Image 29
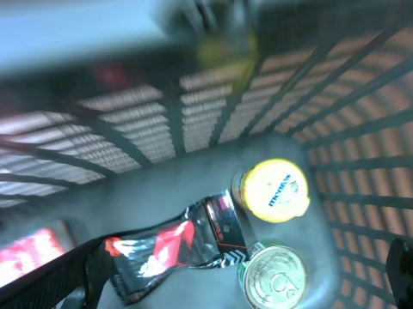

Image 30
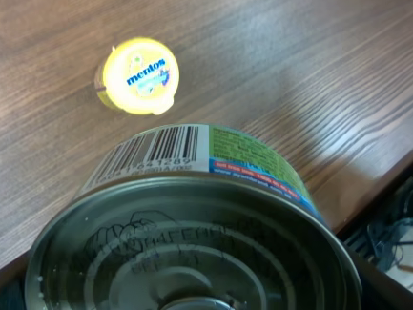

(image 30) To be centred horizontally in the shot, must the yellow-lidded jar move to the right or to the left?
right
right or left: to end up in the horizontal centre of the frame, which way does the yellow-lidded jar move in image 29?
left
